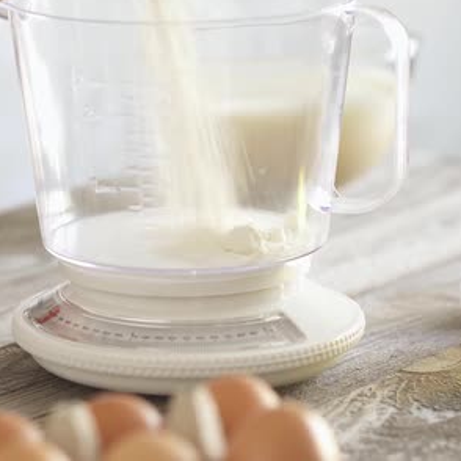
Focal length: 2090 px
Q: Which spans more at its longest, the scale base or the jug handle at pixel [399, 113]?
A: The scale base.
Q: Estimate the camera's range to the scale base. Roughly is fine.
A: 111 cm.
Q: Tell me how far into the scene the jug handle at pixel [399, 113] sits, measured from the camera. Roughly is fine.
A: 118 cm.
